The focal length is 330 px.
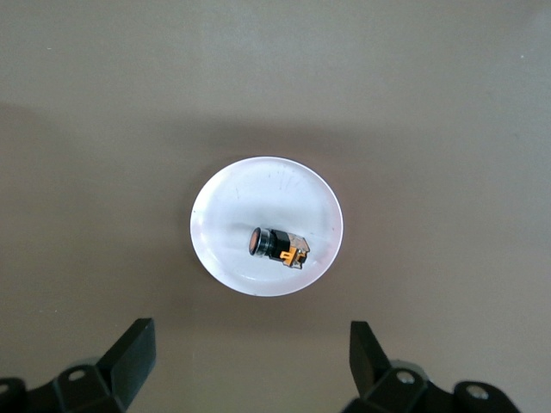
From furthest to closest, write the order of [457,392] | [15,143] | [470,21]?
[15,143] > [470,21] > [457,392]

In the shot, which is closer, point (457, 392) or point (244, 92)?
point (457, 392)

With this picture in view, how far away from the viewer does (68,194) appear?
0.406 metres

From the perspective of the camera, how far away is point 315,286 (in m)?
0.456

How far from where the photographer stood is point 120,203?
0.411 metres

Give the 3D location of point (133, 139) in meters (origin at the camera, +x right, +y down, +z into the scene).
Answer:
(-0.168, -0.079, 0.385)

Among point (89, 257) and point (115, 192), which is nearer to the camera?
point (115, 192)

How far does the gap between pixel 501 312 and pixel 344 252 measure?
25.4cm

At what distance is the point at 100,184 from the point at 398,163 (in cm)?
36.1

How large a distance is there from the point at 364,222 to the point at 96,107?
345 millimetres

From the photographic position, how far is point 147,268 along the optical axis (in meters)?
0.443

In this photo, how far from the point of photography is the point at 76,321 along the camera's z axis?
471 millimetres

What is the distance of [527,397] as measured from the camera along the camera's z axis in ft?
1.745

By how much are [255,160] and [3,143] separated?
0.294 meters

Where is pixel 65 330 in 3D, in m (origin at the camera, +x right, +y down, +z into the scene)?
(-0.306, 0.177, 0.476)

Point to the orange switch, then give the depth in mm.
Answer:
[277,245], 392 mm

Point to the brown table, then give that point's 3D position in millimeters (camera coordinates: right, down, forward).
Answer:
(448, 103), at (194, -119, 376)

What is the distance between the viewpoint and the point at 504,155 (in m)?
0.397

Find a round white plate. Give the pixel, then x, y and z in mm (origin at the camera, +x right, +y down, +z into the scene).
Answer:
[265, 225], at (-15, 22, 422)

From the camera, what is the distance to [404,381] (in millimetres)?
103
